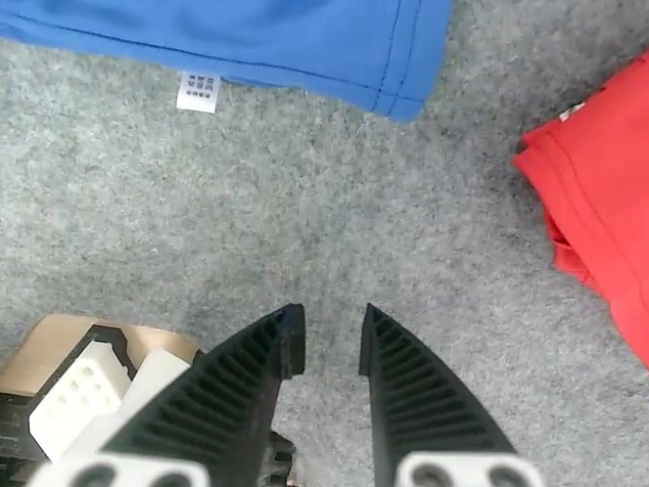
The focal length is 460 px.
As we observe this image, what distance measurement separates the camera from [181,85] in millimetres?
188

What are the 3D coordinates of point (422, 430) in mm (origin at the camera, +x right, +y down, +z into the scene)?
(18, 35, 86)

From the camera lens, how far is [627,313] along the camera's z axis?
20.0 centimetres

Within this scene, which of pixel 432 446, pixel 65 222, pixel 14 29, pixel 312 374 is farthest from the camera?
pixel 312 374

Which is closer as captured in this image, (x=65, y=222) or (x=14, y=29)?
(x=14, y=29)

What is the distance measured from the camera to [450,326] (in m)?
0.227

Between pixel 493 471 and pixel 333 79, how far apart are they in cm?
14.7

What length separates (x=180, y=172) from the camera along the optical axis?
0.200 meters

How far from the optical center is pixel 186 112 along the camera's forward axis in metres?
0.192

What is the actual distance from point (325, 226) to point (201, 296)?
6.8 cm

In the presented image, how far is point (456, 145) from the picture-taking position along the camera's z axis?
19.7 centimetres

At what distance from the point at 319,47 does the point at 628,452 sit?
27.8 centimetres

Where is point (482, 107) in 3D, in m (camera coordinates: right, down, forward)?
(0.066, -0.057, 0.192)

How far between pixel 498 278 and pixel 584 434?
116 mm

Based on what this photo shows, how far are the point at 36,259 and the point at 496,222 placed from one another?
0.211m

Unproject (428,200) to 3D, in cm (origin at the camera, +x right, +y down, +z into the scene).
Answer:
(4.7, -1.9, 20.5)

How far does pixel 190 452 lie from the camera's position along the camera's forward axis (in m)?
0.081

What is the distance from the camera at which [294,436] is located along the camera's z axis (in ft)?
0.812

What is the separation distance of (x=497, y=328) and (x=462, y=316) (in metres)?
0.020

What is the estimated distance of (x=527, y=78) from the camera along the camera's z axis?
188mm

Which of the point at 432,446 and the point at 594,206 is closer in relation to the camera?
the point at 432,446

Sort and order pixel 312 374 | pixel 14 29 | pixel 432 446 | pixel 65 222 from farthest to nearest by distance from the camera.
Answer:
pixel 312 374
pixel 65 222
pixel 14 29
pixel 432 446

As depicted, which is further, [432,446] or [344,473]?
[344,473]
